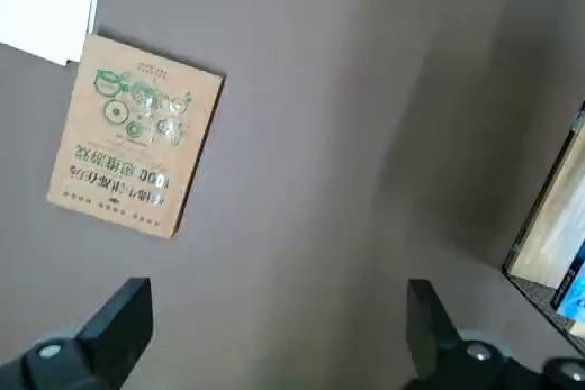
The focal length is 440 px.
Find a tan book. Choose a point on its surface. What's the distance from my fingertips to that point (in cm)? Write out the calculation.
Where the fingertips would meet: at (282, 286), depth ≈ 15.6 cm
Tan book: at (142, 107), depth ≈ 54.7 cm
Ahead = object depth - fingertip depth = 54.7 - 15.6 = 39.1 cm
Right of the fingertips ≈ -19.7 cm
Down from the fingertips ≈ -9.7 cm
Total distance = sqrt(ahead^2 + right^2 + down^2) = sqrt(39.1^2 + (-19.7)^2 + (-9.7)^2) = 44.8 cm
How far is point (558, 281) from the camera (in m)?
0.633
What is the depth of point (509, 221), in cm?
62.5
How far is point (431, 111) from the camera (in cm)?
58.4
